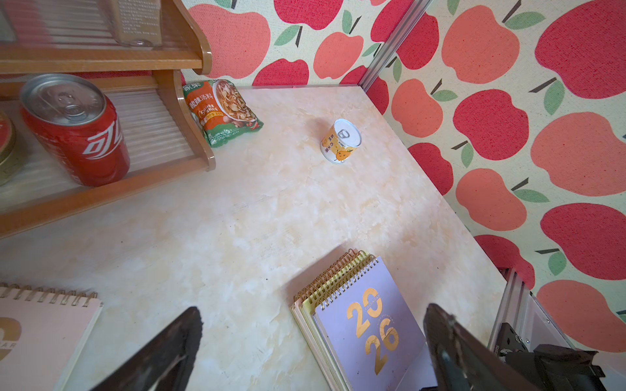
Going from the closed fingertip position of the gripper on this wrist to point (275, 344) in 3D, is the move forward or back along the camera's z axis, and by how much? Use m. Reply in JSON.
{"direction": "forward", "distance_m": 0.189}

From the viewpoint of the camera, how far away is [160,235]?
0.936 feet

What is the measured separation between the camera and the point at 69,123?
192mm

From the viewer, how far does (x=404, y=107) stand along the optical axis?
2.449ft

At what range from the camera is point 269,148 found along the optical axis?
1.449 feet

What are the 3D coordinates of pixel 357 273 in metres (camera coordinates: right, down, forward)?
(0.073, 0.116, 0.328)

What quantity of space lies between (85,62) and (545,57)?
80.3cm

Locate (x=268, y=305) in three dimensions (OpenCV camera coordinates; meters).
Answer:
(-0.055, 0.147, 0.302)

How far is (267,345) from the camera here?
11.00 inches

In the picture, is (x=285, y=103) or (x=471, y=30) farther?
(x=471, y=30)

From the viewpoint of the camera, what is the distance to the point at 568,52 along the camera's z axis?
469mm

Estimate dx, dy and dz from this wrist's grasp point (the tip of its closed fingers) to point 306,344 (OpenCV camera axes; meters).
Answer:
(-0.003, 0.146, 0.204)

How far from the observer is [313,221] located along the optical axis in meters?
0.405

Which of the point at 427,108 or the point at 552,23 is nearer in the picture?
the point at 552,23

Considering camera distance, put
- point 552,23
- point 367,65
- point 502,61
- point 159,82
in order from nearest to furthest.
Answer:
point 159,82 < point 552,23 < point 502,61 < point 367,65

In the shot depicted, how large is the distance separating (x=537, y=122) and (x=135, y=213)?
2.739 ft

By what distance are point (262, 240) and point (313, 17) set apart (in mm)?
475

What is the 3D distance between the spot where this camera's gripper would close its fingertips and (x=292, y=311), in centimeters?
23.6

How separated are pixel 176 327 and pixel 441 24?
83.5 cm

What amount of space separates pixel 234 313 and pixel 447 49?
0.790 meters

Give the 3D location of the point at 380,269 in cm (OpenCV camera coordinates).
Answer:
(11.3, 11.6, 34.6)

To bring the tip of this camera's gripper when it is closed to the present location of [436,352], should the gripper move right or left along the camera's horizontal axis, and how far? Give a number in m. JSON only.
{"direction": "right", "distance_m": 0.050}

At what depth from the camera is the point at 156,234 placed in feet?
0.930

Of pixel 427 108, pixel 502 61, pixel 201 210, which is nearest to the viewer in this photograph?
pixel 201 210

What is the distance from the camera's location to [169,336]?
0.076 meters

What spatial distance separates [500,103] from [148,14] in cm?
74.2

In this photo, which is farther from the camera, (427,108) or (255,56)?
(427,108)
